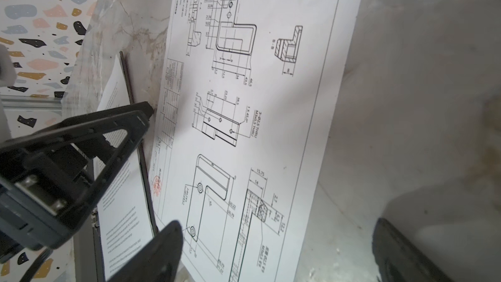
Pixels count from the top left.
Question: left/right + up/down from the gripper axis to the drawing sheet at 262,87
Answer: Left by 1.0cm, up by 3.6cm.

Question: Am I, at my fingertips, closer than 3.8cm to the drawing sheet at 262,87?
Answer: No.

